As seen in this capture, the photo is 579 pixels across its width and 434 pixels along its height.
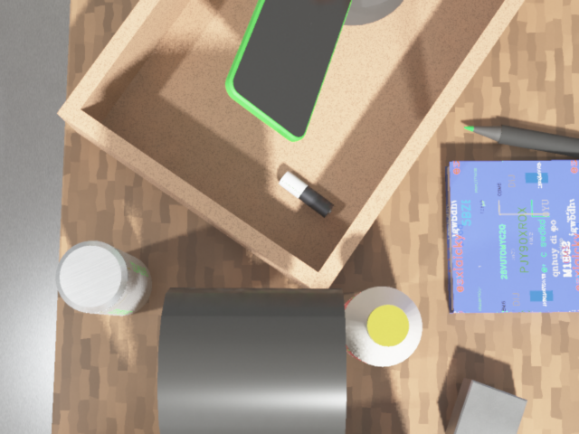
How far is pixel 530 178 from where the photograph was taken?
32.26 inches

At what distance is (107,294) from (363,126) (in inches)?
11.13

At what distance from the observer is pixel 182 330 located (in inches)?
21.79

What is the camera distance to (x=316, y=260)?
0.833 metres

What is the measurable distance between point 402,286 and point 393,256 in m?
0.027

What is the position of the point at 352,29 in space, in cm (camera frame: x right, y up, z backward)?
(5.6, 16.8, -85.8)

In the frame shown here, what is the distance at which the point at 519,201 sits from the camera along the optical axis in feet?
2.680

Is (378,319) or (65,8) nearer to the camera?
(378,319)

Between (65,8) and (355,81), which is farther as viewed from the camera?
(65,8)

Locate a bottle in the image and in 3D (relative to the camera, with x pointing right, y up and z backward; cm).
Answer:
(382, 326), at (6.6, -7.8, -68.5)

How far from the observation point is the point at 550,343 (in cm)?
82.7

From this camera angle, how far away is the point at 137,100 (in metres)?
0.850

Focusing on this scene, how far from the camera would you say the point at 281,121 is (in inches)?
28.60

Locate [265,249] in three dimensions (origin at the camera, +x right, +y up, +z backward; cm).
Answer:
(-1.9, -2.6, -76.2)

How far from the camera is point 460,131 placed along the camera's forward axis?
0.850 m

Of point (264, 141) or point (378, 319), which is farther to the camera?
point (264, 141)

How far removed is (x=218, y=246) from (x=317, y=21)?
0.212m

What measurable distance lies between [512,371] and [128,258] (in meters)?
0.343
